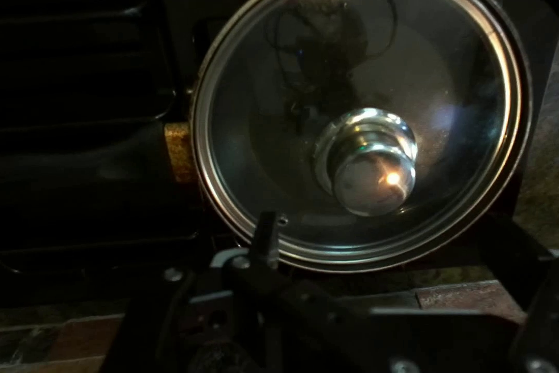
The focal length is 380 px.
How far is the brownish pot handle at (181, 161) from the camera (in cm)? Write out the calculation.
True size ≈ 3.8 cm
Opposite edges: (175, 122), (185, 183)
Apparent size = √((185 - 175)² + (183 - 122)²) = 62 px
Distance = focal length · true size / apparent size = 380 · 3.8 / 62 = 23.3 cm
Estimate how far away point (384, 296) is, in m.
0.421
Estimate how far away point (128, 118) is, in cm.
25.4
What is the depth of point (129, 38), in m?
0.254
